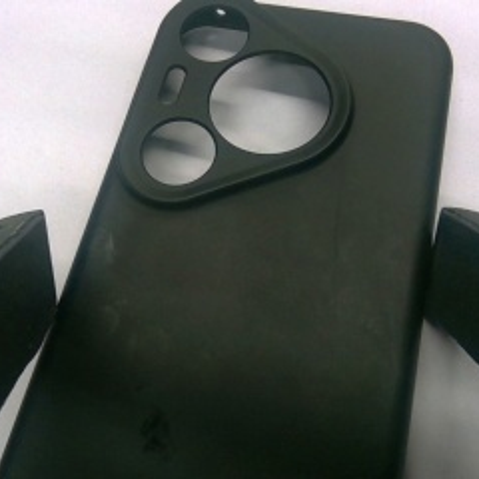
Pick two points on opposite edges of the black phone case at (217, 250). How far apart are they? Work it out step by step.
True size ≈ 7.5 cm
Endpoints: (84, 234), (423, 276)
Apparent size = √((423 - 84)² + (276 - 234)²) = 342 px
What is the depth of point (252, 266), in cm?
9.4
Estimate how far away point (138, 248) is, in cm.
9.8
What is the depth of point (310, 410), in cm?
8.3
